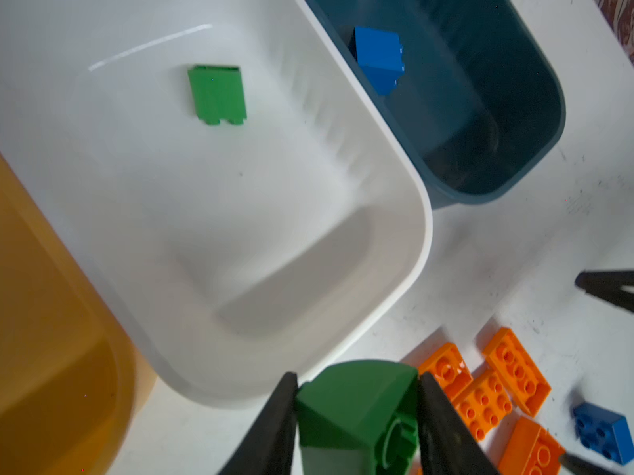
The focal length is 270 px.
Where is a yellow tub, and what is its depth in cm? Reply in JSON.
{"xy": [65, 378], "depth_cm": 15.1}
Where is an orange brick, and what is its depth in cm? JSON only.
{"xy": [483, 406], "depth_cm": 21.6}
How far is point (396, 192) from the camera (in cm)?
18.3
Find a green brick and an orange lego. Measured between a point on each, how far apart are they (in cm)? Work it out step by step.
Green brick: at (216, 81), depth ≈ 17.5 cm
Orange lego: at (507, 357), depth ≈ 23.4 cm
Difference across the image ≈ 29.7 cm
Depth difference = 23.4 − 17.5 = 5.9 cm
Distance = √(difference across the image² + depth difference²) = √(29.7² + 5.9²) = 30.3 cm
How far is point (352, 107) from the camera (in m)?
0.175
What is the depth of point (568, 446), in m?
0.246
